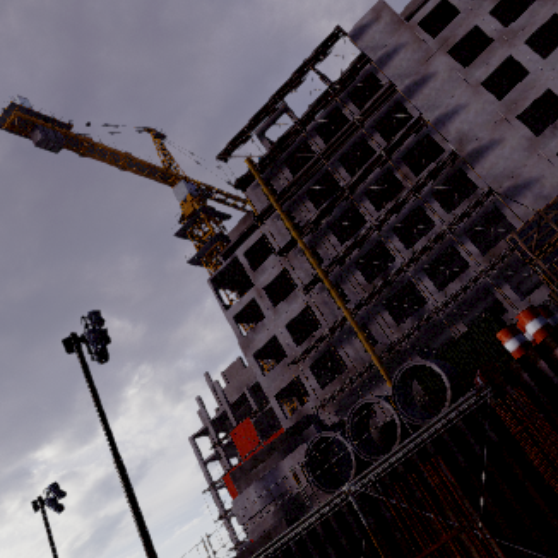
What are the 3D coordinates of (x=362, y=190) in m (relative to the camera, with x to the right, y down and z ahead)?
(6.77, -7.13, 43.11)

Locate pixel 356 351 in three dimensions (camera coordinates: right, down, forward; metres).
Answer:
(6.04, 5.42, 41.70)

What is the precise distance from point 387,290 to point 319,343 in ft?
22.4

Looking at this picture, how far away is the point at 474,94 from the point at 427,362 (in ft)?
100.0

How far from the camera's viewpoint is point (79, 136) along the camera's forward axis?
60479 mm

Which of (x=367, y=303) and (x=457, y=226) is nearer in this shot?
(x=457, y=226)

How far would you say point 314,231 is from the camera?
148 feet

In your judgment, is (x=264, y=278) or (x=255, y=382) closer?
(x=264, y=278)

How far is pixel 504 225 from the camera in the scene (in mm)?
42155

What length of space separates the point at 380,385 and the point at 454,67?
2460 centimetres

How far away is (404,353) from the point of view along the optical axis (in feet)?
129

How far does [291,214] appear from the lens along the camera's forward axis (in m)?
46.6

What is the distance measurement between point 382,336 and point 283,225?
13.3 meters

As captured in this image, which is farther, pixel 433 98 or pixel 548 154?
pixel 433 98

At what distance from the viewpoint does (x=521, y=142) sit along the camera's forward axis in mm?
36207

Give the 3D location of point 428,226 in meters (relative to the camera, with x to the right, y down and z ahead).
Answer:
(12.84, -4.49, 45.43)

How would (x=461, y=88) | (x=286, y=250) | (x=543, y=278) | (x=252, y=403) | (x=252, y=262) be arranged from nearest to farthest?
1. (x=543, y=278)
2. (x=461, y=88)
3. (x=286, y=250)
4. (x=252, y=262)
5. (x=252, y=403)

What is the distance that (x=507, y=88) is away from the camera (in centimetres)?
4158

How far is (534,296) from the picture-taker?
34681 millimetres

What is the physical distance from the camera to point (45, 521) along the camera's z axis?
36016 mm

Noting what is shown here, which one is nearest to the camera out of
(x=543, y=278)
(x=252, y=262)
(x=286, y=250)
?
(x=543, y=278)

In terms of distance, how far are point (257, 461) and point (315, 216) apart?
24.9m

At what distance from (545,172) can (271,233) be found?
22558 mm
